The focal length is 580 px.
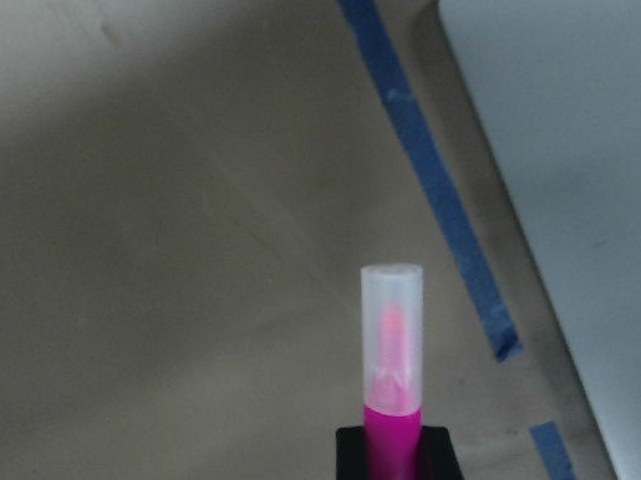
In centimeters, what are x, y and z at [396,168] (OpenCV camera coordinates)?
(2.4, -2.2, 18.0)

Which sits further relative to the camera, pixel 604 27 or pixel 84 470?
pixel 84 470

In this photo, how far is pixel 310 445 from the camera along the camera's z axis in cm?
21.0

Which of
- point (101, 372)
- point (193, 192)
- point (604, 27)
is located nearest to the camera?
point (604, 27)

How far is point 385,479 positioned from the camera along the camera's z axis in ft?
0.463

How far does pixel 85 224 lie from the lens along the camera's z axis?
195 millimetres

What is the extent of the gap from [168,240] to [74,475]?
0.106 m

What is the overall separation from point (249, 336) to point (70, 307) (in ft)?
0.207

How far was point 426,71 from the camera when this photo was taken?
0.171m

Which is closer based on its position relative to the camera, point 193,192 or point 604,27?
point 604,27

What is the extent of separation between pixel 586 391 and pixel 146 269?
0.154m

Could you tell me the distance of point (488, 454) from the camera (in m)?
0.205

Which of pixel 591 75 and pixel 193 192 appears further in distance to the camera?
pixel 193 192

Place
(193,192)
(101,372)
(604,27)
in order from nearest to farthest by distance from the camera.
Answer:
1. (604,27)
2. (193,192)
3. (101,372)

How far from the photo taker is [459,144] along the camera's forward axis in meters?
0.176

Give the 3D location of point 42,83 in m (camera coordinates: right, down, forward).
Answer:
(-0.085, -0.048, 0.183)

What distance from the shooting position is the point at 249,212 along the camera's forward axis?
0.617ft

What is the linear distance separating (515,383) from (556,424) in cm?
2.3

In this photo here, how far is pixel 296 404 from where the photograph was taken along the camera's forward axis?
0.206m

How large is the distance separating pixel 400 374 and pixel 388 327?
0.47 inches

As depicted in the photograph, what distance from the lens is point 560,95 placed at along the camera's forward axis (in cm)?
16.2

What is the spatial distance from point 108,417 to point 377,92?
0.497 feet

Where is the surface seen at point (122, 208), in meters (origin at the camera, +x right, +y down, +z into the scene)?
(-0.064, -0.010, 0.192)
